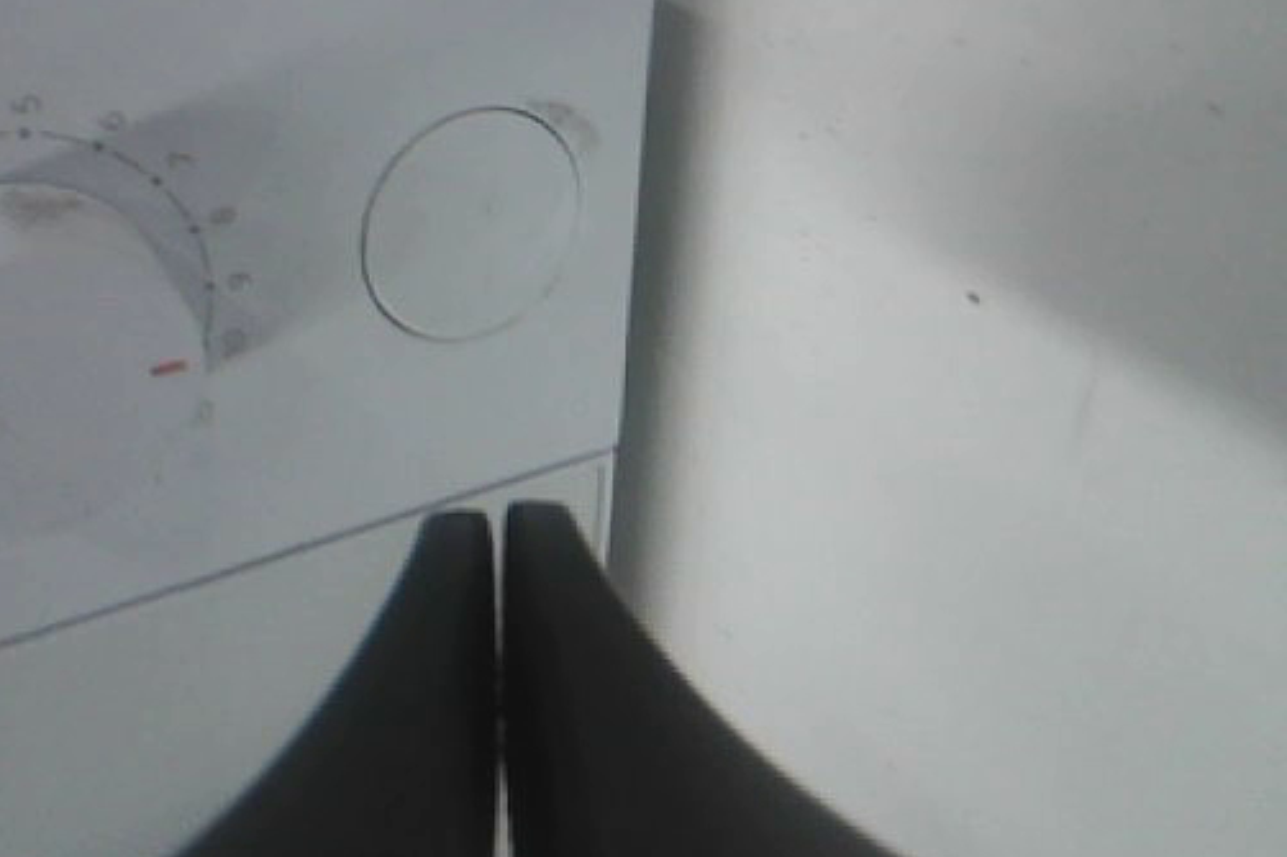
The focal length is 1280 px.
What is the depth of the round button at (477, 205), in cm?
18.1
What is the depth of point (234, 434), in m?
0.174
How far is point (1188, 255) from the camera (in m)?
0.134
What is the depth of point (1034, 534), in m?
0.156
